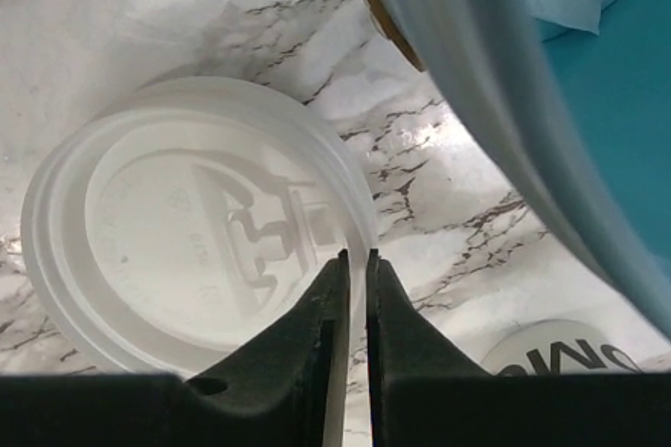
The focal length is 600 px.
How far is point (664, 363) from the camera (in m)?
0.25
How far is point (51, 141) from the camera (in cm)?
17.8
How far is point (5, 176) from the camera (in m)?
0.18
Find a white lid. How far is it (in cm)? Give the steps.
Pixel: (185, 218)
Edges: (49, 310), (329, 128)
Apparent span = √((329 - 49)² + (310 - 128)²) = 334 px
Real span ≈ 9.7 cm
Distance = focal length · real span / apparent span = 600 · 9.7 / 334 = 17.4 cm
